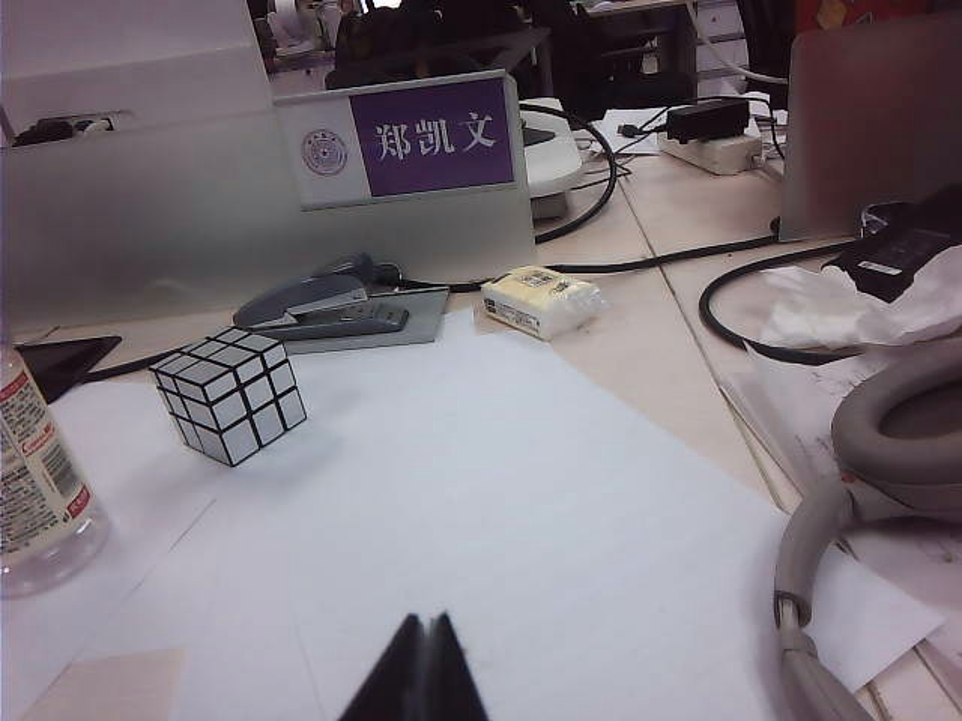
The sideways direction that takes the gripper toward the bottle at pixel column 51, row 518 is left.
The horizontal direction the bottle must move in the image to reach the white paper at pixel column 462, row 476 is right.
